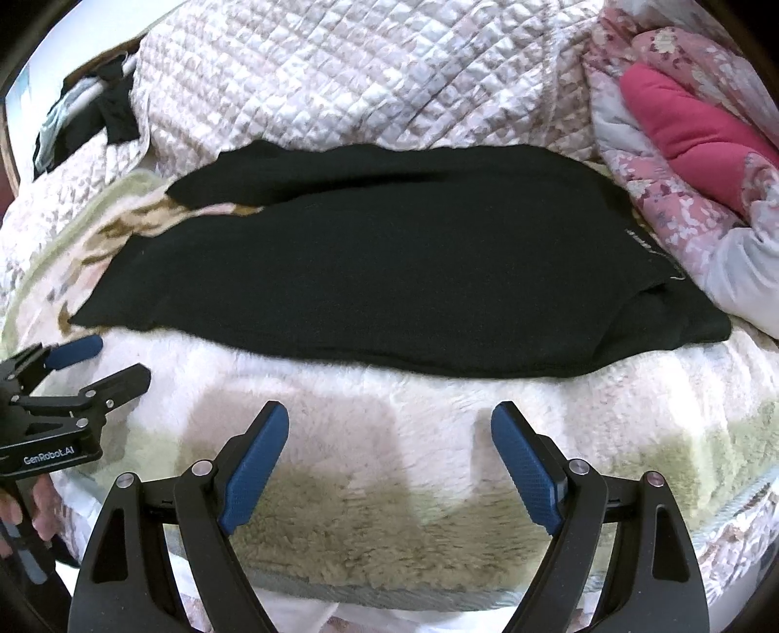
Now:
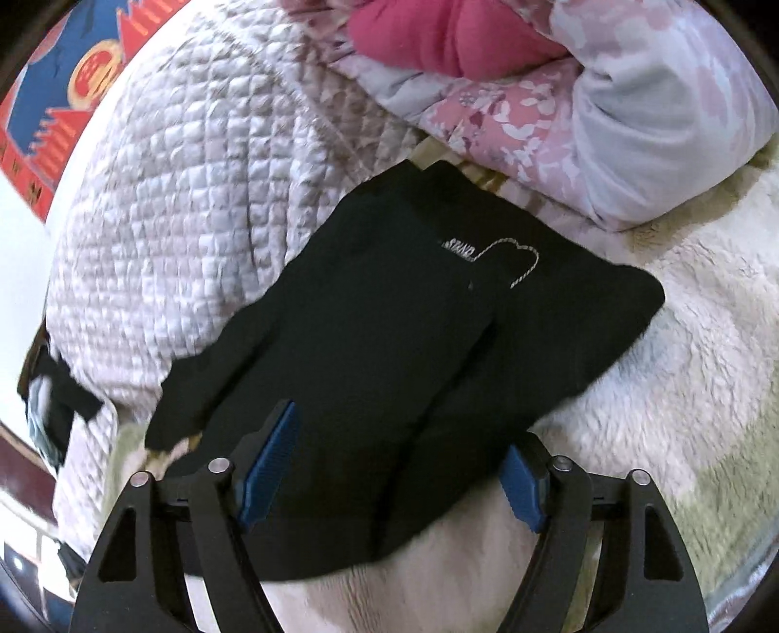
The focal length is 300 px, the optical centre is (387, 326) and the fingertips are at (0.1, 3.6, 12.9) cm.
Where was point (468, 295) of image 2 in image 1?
[652, 262]
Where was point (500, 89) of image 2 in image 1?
[688, 189]
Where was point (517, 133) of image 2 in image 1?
[688, 218]
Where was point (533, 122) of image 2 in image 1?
[700, 222]
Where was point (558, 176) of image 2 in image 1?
[696, 255]
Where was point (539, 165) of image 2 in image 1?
[689, 242]
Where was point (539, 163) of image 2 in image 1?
[690, 242]
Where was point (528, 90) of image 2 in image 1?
[707, 206]
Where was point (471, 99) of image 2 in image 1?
[664, 176]
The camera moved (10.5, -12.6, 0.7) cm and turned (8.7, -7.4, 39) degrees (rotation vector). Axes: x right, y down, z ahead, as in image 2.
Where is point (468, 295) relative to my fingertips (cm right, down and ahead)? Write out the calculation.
Match in image 1: (652, 262)
Lens distortion: too large to triangulate
Depth by eye ≈ 13.6 cm
Right of the camera = (x - centre x) · depth / focal length = (468 - 387) · 13.6 / 300 = 3.7 cm
Down from the camera = (y - centre y) · depth / focal length = (295 - 326) · 13.6 / 300 = -1.4 cm
Offset = (right, down, depth) - fingertips = (3.7, -1.4, 13.6) - (0.1, 3.6, 12.9) = (3.6, -5.0, 0.7) cm
If I closed now, would that point be between the fingertips? no
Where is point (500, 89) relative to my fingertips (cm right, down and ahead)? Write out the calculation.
Match in image 1: (688, 189)
Lens distortion: too large to triangulate
Depth by eye ≈ 16.2 cm
Right of the camera ≈ 8.5 cm
Down from the camera ≈ -18.0 cm
Offset = (right, down, depth) - fingertips = (8.5, -18.0, 16.2) - (0.1, 3.6, 12.9) = (8.4, -21.6, 3.3) cm
If I closed now, would that point be between the fingertips? no
